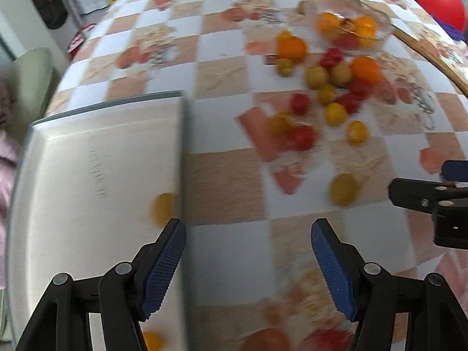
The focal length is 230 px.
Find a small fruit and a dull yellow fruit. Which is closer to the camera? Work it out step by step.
Small fruit: pixel (335, 115), depth ≈ 20.6 cm
Dull yellow fruit: pixel (343, 187), depth ≈ 17.4 cm
Compare the depths: 17.4 < 20.6
Answer: dull yellow fruit
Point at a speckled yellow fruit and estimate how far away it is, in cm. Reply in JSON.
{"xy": [154, 342], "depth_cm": 13.5}
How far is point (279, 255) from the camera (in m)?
0.170
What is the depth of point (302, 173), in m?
0.199
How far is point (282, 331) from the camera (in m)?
0.142
